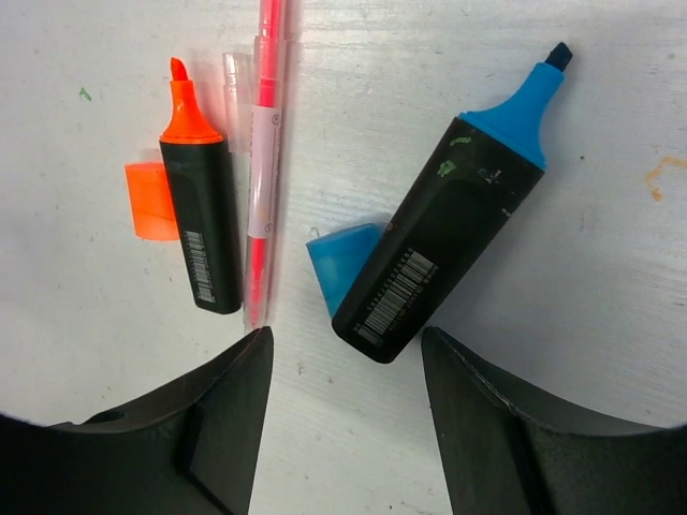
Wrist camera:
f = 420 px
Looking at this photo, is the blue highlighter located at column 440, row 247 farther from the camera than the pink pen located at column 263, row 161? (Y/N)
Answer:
N
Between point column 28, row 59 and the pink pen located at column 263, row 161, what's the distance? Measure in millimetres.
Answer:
144 mm
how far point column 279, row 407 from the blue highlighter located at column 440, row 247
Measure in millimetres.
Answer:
130 mm
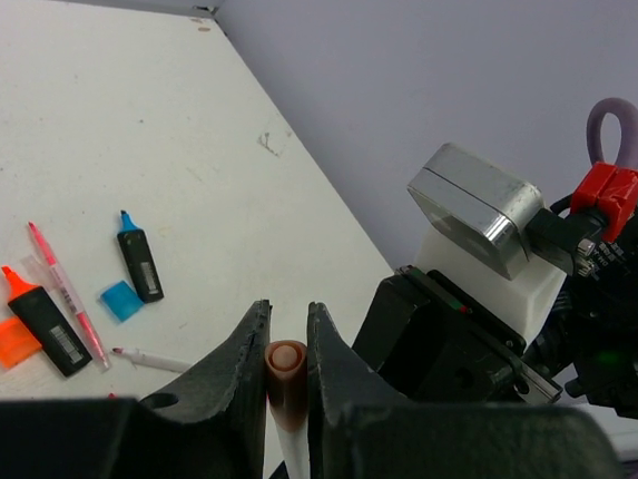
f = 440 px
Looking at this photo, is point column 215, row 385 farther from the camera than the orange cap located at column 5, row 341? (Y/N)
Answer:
N
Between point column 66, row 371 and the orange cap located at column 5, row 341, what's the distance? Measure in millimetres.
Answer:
48 mm
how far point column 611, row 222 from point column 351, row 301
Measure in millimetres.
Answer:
513 mm
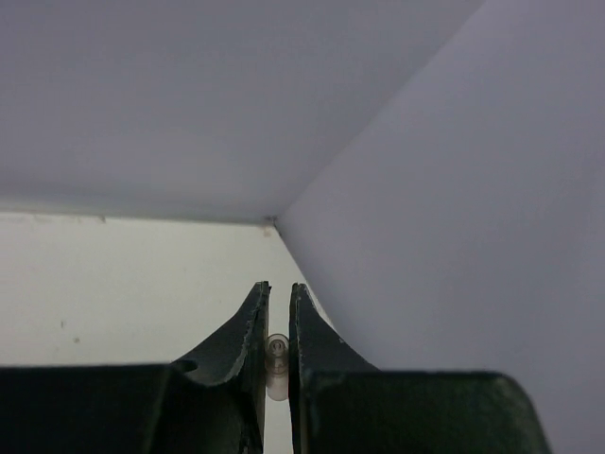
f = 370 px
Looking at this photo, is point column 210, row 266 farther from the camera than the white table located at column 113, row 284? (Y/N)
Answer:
Y
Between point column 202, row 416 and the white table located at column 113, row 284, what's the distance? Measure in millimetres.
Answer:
563 mm
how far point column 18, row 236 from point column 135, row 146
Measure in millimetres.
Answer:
203 mm
